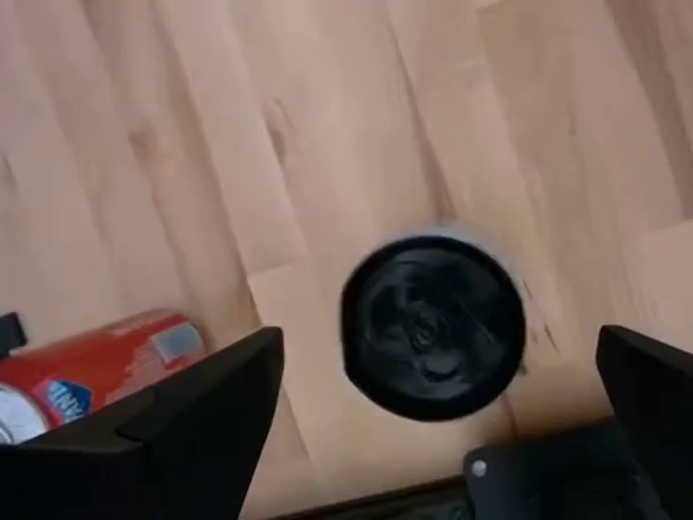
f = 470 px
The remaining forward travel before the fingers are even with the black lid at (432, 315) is 2.1 centimetres.
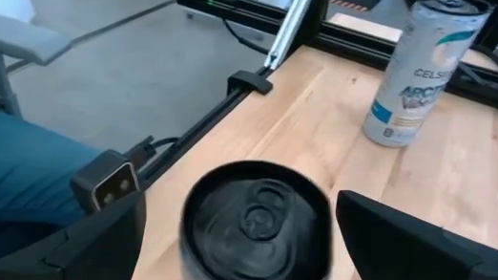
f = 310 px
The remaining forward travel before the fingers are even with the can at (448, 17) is 18.2 centimetres.
